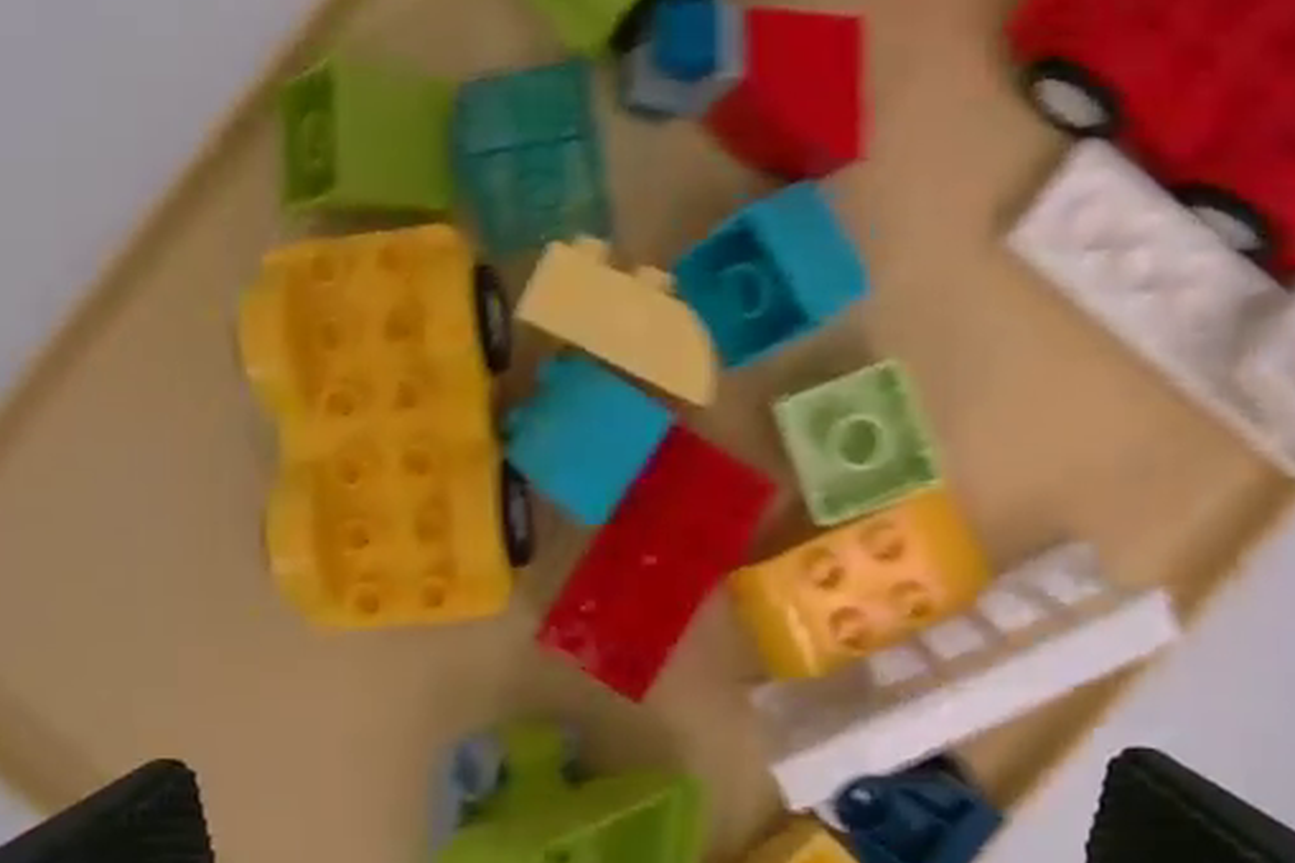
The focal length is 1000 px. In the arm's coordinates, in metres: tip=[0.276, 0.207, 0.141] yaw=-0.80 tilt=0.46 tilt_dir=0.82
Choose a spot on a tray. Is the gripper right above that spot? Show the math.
Tray: at (131, 658)
Spot straight below the gripper: (668, 594)
Offset right in the image ~ -0.148 m
Offset up in the image ~ -0.020 m
Image right, in the arm's axes = (cos(yaw), sin(yaw)) = (cos(-0.80), sin(-0.80)) = (0.697, -0.717)
Image up, in the arm's axes = (-sin(yaw), cos(yaw)) = (0.717, 0.697)
Move = offset right * image right + offset up * image up = -0.148 * (0.697, -0.717) + (-0.020) * (0.717, 0.697) = (-0.117, 0.092) m
New position = tip + move = (0.276, 0.207) + (-0.117, 0.092) = (0.159, 0.299) m
Length of the move = sqrt((-0.117)**2 + 0.092**2) = 0.149 m
Lined up (within 0.02 m)? 0.149 >= 0.02, so no
